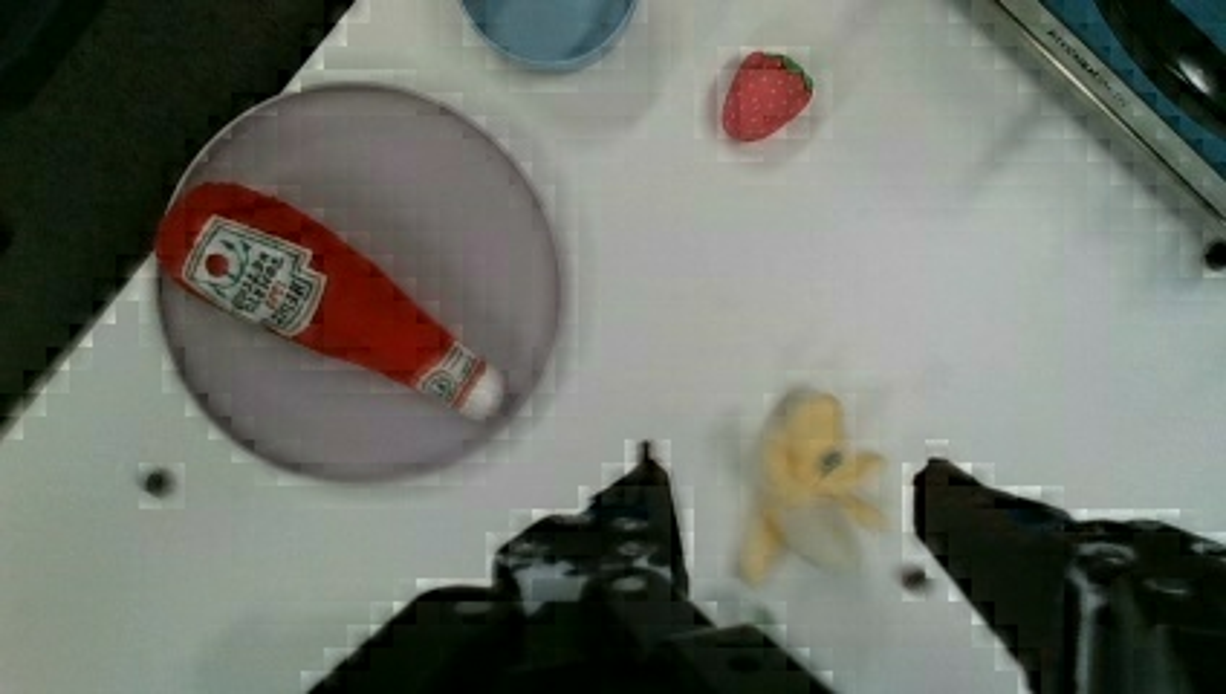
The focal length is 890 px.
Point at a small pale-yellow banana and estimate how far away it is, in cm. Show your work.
Location: (811, 478)
Edge pixels: (806, 563), (837, 398)
Apparent size = √((837 − 806)² + (563 − 398)²) = 168 px
Physical size ≈ 10.8 cm
Depth = focal length × physical size / apparent size = 890 × 10.8 / 168 = 57.2 cm
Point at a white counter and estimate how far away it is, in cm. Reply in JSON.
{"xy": [897, 305], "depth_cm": 57.9}
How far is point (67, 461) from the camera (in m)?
0.570
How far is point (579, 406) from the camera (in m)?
0.575
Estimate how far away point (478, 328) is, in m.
0.568
